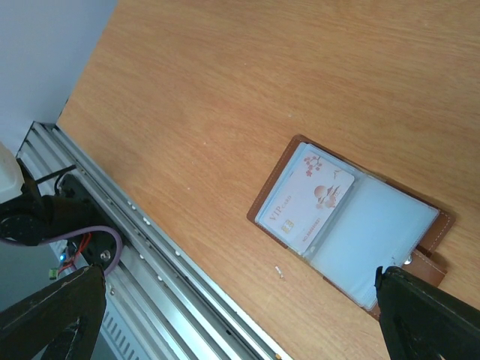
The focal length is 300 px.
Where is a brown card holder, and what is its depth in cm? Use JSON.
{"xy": [422, 266], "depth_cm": 22.2}
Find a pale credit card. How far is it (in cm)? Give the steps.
Pixel: (307, 198)
Edge pixels: (280, 238), (330, 163)
Size in pixels = sqrt((330 - 280)^2 + (238 - 163)^2) = 90 px
Actual size: about 8.6 cm
Depth = focal length * actual size / size in pixels = 300 * 8.6 / 90 = 28.7 cm
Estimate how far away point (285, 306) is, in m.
0.283
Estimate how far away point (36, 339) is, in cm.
6.5
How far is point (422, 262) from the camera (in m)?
0.222
